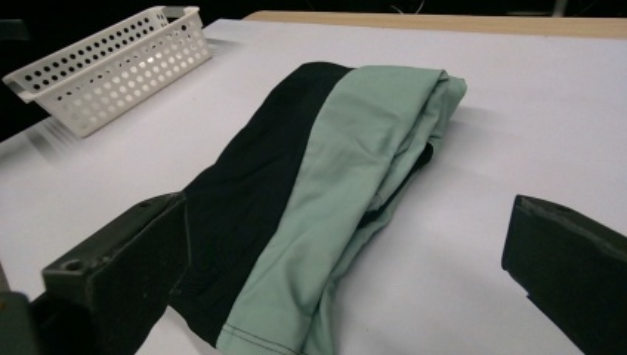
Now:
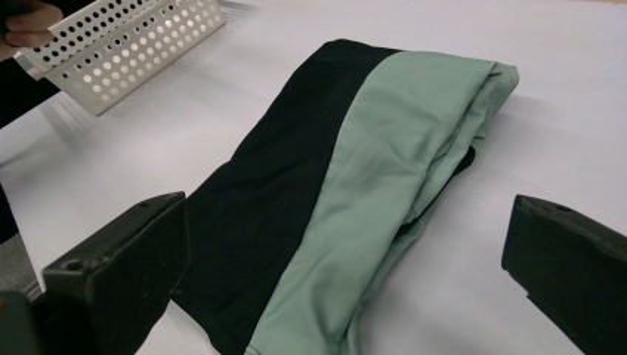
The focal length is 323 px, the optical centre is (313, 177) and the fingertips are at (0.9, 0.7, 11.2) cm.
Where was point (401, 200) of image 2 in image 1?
[367, 186]
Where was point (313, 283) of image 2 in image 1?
[287, 260]
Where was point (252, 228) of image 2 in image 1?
[232, 218]
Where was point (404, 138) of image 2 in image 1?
[369, 134]
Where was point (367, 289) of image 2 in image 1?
[337, 264]
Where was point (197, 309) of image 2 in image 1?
[175, 297]
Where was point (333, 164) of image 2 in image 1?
[306, 158]
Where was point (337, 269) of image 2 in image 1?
[310, 247]
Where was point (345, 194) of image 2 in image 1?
[317, 184]
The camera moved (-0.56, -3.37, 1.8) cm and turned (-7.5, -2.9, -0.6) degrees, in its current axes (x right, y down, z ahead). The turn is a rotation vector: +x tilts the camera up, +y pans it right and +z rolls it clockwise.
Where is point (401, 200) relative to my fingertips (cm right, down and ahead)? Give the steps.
In image 1: (367, 186)
Lens distortion: small
Corrected for the turn = (367, 186) rotated by (7.5, 2.9, 0.6) degrees = (384, 144)
Parallax in y = 144 - 200 = -56 px
Pixels from centre = 144 - 177 = -33 px
Depth = (focal length · move down - pixels from centre · move ahead) / parallax = (323 · (-3.37) - (-33) · 1.8) / (-56) = (-1088.51 - (-59.4)) / (-56) = -1029.11 / (-56) = 18.4 cm
Right of the camera = (x - centre x) · depth / focal length = (401 - 313) · 18.4 / 323 = 5.0 cm
Down from the camera = (y - centre y) · depth / focal length = (200 - 177) · 18.4 / 323 = 1.3 cm
Offset = (right, down, depth) - fingertips = (5.0, 1.3, 18.4) - (0.9, 0.7, 11.2) = (4.1, 0.6, 7.2) cm
Would the fingertips close on that exact spot? no
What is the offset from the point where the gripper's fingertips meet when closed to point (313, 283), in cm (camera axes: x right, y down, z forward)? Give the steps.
In image 1: (287, 260)
Lens distortion: small
Corrected for the turn = (287, 260) rotated by (7.5, 2.9, 0.6) degrees = (303, 216)
Parallax in y = 216 - 283 = -67 px
Pixels from centre = 216 - 177 = 39 px
Depth = (focal length · move down - pixels from centre · move ahead) / parallax = (323 · (-3.37) - 39 · 1.8) / (-67) = (-1088.51 - 70.2) / (-67) = -1158.71 / (-67) = 17.3 cm
Right of the camera = (x - centre x) · depth / focal length = (313 - 313) · 17.3 / 323 = 0.0 cm
Down from the camera = (y - centre y) · depth / focal length = (283 - 177) · 17.3 / 323 = 5.7 cm
Offset = (right, down, depth) - fingertips = (0.0, 5.7, 17.3) - (0.9, 0.7, 11.2) = (-0.9, 5.0, 6.1) cm
Would the fingertips close on that exact spot? no
